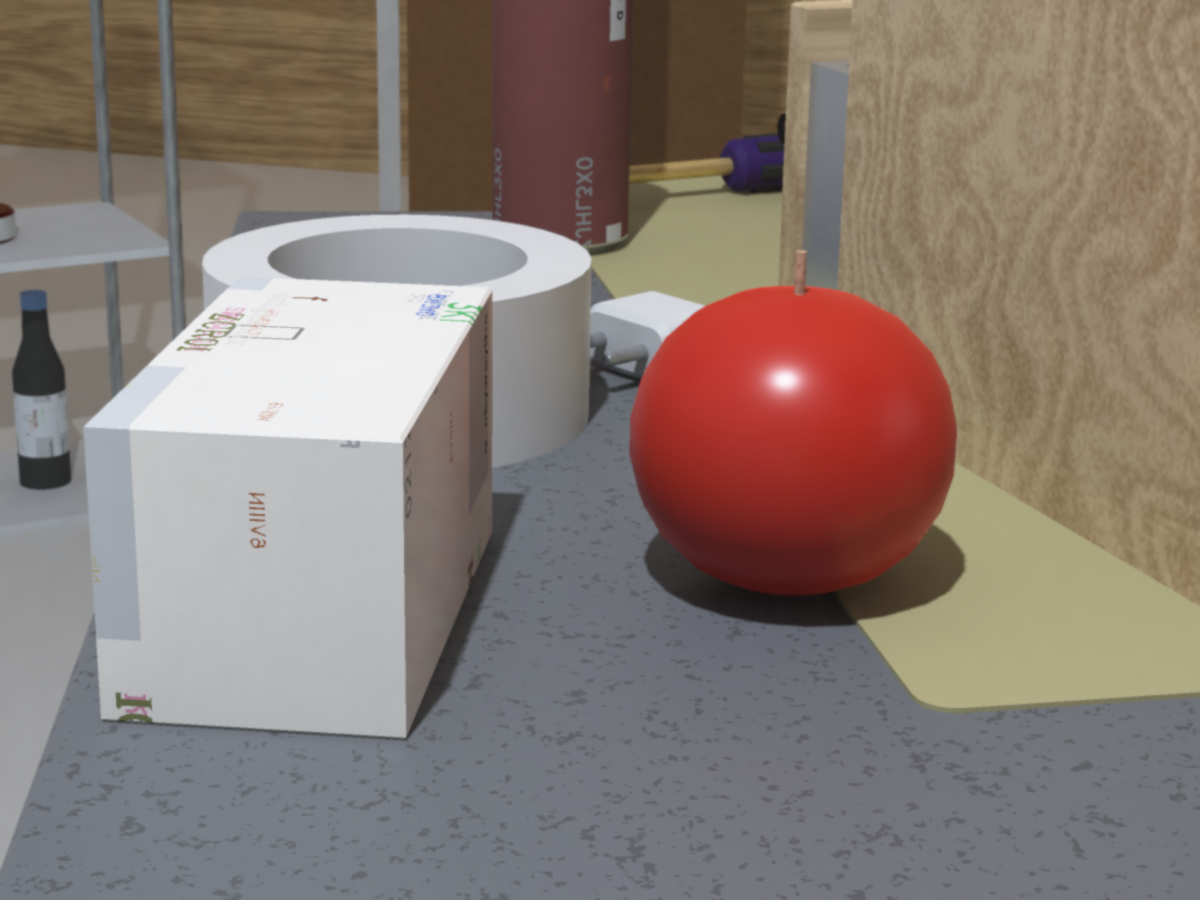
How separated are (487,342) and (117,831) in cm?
17.2

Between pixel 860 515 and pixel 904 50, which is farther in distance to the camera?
pixel 904 50

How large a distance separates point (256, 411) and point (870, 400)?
0.452 ft

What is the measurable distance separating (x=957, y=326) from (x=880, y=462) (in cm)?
13.3

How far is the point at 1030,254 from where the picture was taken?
1.904ft

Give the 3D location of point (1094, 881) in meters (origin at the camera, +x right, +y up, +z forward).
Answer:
(0.091, -0.079, 0.407)

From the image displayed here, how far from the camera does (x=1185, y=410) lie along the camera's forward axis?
0.53 metres

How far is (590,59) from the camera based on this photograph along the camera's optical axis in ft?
2.70

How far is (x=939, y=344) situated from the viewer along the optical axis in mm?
628

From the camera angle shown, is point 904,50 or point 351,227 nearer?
point 904,50

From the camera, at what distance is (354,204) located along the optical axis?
413.9 cm

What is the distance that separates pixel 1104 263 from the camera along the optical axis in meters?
0.55

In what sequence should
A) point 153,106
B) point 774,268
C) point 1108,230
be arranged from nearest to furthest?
point 1108,230 < point 774,268 < point 153,106

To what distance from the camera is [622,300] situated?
0.71 metres

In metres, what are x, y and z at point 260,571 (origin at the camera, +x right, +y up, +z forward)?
(-0.069, -0.025, 0.448)

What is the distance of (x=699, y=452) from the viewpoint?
50.0cm

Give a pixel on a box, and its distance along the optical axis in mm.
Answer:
[293,507], 443 mm

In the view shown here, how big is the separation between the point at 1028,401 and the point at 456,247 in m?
0.19
